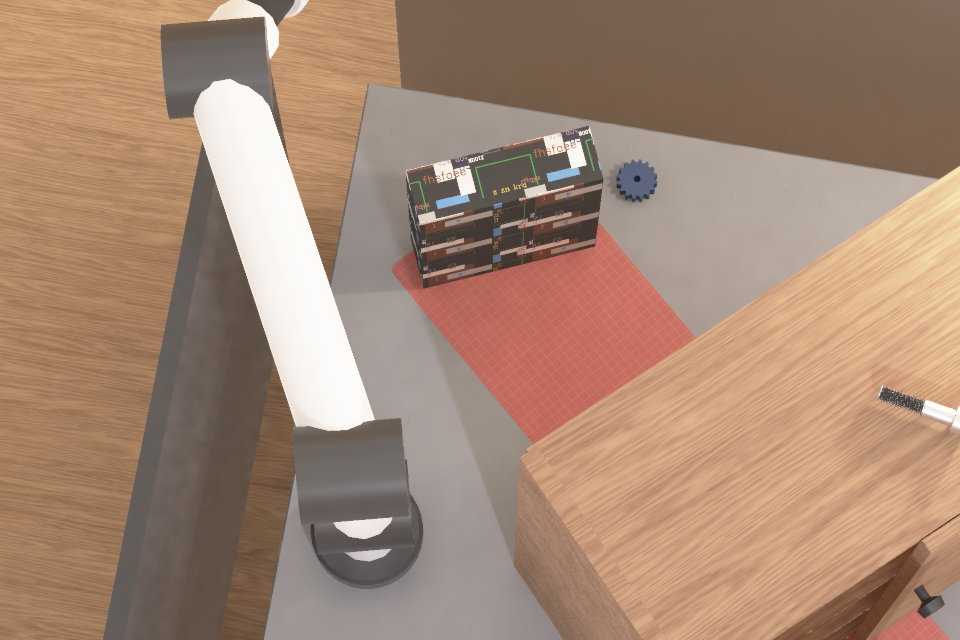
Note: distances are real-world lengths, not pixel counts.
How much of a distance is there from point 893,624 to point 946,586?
7.2 centimetres

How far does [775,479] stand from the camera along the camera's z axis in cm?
319.1

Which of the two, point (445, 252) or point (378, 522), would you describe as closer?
point (378, 522)

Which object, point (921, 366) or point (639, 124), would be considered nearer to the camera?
point (921, 366)

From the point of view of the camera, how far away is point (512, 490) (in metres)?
3.804

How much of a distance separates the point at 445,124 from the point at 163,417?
522 millimetres

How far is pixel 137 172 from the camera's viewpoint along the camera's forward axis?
461.2cm

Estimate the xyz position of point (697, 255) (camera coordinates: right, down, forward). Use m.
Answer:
(0.230, -0.068, 3.860)

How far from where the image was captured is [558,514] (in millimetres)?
3184

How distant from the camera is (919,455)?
125.80 inches

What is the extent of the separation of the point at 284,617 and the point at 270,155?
2.130 feet

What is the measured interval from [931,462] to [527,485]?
1.181 feet

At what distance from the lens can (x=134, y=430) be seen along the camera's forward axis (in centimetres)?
453.8

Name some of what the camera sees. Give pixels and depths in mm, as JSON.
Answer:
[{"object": "box", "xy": [504, 206], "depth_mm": 3599}]

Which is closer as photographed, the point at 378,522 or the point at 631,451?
the point at 631,451

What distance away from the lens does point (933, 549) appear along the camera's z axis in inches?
125.07

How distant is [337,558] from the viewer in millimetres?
3753

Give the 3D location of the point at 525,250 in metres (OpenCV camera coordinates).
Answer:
(0.047, -0.072, 3.799)
